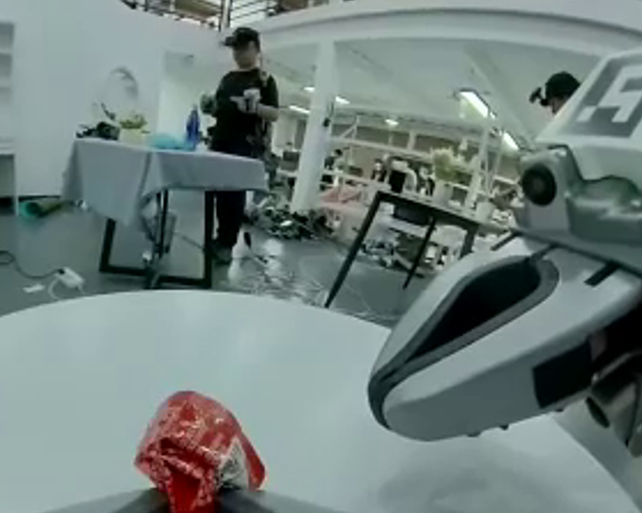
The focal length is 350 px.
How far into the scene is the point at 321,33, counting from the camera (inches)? 191.2 in
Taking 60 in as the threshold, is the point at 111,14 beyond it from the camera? yep
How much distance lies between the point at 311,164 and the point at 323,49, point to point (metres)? 1.644 m
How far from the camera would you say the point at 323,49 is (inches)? 191.3 in
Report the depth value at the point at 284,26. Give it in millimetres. 5176 mm
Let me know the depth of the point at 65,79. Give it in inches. 121.8 in
